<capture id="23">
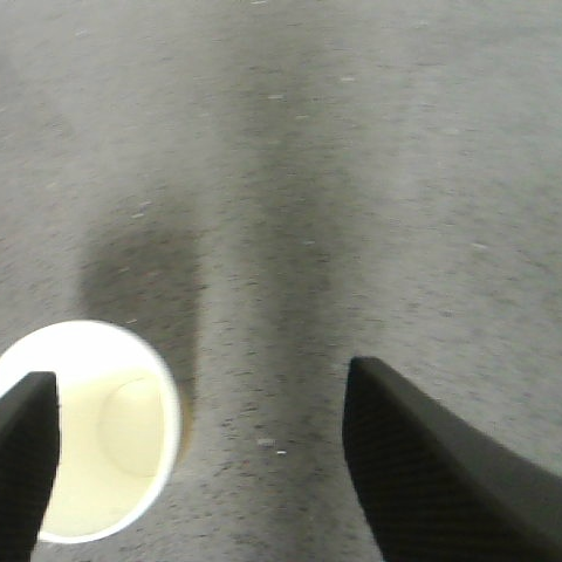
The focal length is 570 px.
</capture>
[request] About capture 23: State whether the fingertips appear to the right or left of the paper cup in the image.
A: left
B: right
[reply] B
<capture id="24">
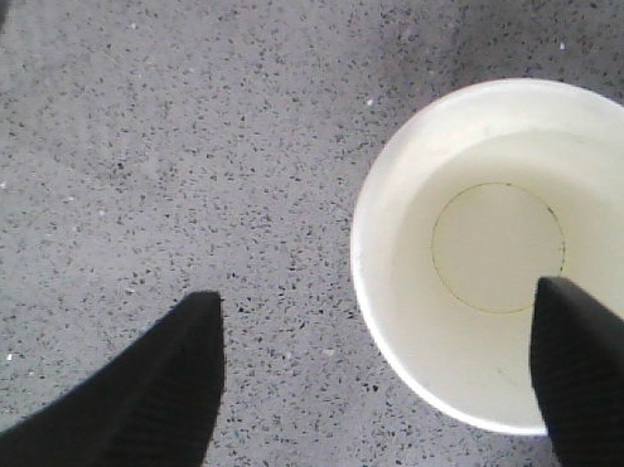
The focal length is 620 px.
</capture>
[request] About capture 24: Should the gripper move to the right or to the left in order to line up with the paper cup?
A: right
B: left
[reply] A
